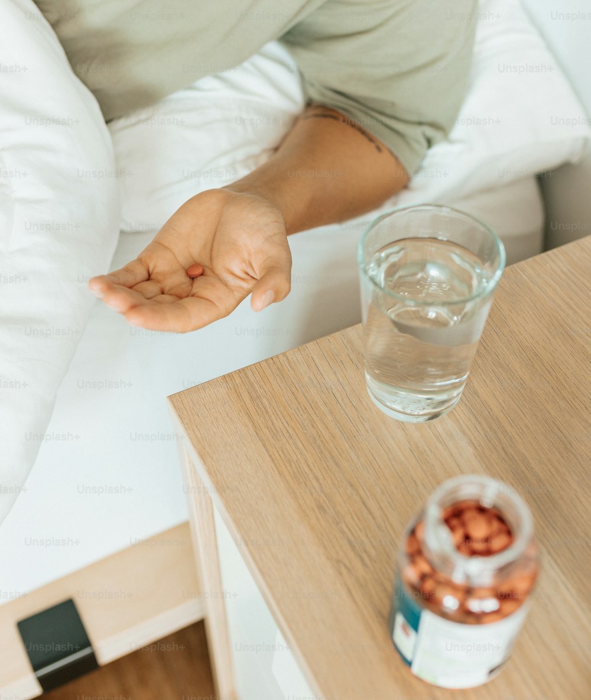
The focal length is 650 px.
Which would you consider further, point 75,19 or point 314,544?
point 75,19

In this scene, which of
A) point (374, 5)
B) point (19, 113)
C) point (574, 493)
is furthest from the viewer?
point (374, 5)

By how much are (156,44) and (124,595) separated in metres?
0.67

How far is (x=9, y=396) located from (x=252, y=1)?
525 mm

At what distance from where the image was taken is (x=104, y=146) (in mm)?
710

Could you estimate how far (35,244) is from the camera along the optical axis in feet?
2.02

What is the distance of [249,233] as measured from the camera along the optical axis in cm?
57

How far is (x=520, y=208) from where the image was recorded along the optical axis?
2.78 ft

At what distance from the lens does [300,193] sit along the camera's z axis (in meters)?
0.75

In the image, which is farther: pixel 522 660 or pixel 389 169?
pixel 389 169

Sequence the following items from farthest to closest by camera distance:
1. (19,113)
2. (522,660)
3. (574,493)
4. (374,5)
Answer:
(374,5), (19,113), (574,493), (522,660)

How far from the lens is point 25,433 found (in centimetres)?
58

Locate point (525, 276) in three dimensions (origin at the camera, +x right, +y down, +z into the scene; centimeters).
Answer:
(21, -7, 58)

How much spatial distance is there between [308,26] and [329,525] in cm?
65

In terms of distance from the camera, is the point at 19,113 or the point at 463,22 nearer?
the point at 19,113

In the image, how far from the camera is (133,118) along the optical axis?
0.82 m

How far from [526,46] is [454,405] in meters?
0.59

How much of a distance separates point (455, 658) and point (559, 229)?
711 mm

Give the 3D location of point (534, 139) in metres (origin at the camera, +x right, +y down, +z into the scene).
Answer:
(0.30, -0.27, 0.83)

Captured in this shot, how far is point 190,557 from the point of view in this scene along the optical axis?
2.69 ft

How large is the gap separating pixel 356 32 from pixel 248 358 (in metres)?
0.43

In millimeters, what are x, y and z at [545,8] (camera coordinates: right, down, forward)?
(330, -451, 857)

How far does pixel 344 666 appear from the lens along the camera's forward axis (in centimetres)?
39
